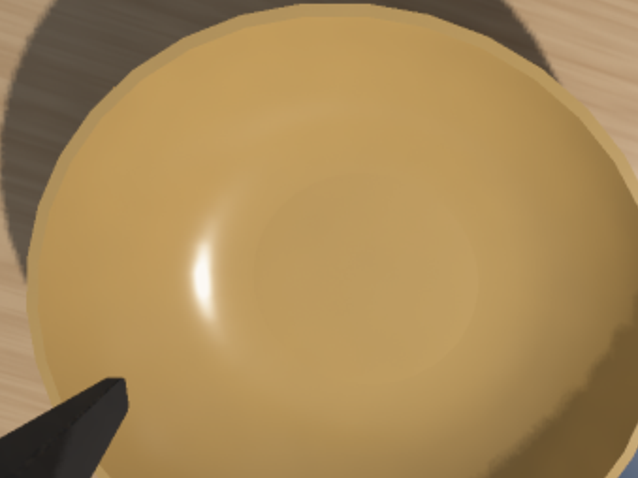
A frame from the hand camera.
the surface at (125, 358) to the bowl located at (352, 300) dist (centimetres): 6.9
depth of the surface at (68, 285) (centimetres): 26.4
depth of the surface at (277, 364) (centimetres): 29.6
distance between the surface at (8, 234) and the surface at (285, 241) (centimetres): 8.7
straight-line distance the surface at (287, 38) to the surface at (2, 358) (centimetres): 15.3
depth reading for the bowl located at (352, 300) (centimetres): 28.6
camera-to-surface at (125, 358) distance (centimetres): 28.1
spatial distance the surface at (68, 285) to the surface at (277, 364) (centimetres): 6.9
